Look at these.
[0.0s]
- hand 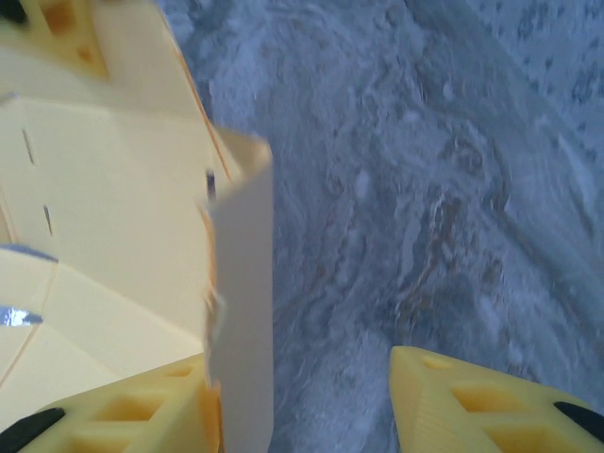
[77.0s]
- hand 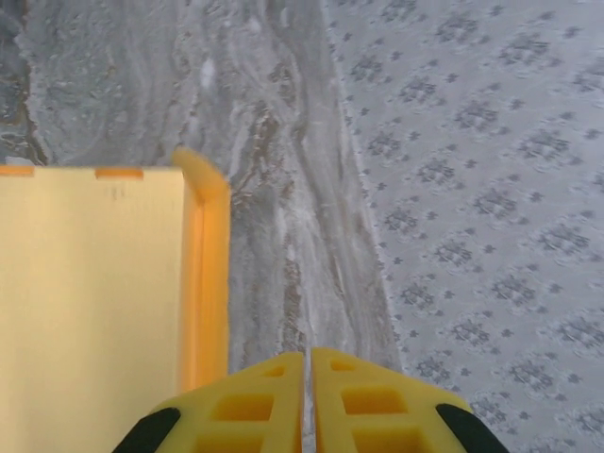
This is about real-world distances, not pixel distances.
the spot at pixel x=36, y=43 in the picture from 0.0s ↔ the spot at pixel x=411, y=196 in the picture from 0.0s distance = 301 mm
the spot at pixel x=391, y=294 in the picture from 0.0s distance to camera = 298 mm
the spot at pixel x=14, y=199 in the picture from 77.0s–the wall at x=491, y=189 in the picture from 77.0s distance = 491 mm
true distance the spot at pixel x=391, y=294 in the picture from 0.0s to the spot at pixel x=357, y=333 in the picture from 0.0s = 44 mm
